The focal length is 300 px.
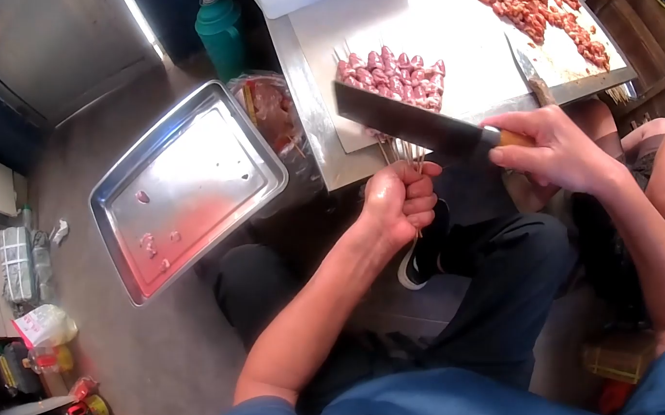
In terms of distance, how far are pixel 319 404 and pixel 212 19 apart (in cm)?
87.6

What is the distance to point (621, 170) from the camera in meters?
0.169

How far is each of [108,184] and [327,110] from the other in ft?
2.014

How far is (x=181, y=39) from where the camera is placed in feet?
2.910

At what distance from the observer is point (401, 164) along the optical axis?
1.084 feet

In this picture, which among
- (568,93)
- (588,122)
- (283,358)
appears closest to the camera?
(283,358)

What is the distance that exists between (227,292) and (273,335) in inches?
3.56

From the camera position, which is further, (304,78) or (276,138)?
(276,138)

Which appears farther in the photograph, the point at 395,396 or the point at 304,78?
the point at 304,78

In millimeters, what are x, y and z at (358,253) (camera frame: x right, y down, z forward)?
(27, 48, 305)

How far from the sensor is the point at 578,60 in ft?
1.323

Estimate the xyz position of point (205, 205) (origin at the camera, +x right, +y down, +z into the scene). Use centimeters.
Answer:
(-28.1, -0.1, 61.2)

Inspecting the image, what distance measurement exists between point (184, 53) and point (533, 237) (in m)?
1.236

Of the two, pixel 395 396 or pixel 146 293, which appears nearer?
pixel 395 396

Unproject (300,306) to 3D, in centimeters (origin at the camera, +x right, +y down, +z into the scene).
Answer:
(-3.7, 10.7, 30.9)

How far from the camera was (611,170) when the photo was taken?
0.565ft

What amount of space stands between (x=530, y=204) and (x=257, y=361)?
87.9 cm

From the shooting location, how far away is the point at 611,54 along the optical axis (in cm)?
40.3

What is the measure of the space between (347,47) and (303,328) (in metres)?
0.377

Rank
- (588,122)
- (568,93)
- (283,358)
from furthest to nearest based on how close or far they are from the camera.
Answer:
(588,122)
(568,93)
(283,358)

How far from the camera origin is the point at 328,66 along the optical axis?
396 mm

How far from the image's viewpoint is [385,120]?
33.6 cm

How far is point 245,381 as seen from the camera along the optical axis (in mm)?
283
